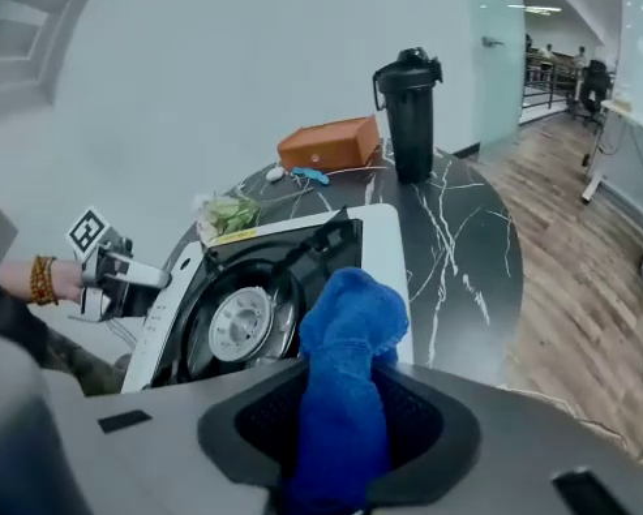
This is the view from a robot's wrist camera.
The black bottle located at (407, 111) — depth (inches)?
9.5 inches
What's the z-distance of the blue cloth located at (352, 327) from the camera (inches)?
3.8 inches
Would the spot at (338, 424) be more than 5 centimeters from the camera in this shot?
yes
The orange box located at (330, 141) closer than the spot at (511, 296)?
no
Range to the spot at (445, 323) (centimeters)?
17.2 centimeters
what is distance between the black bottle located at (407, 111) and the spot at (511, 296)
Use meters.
0.290 meters
